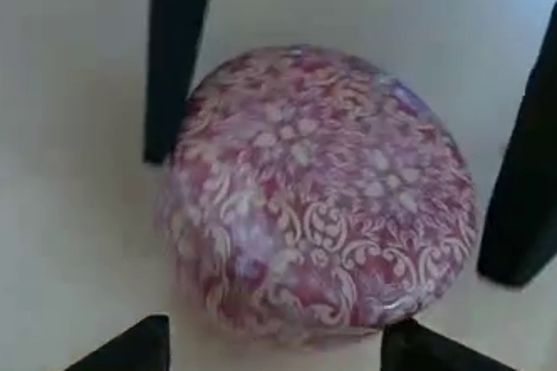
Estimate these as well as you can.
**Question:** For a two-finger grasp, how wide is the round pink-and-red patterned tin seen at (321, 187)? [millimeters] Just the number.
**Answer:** 62

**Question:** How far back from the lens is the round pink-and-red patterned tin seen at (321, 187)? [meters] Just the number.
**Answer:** 0.101

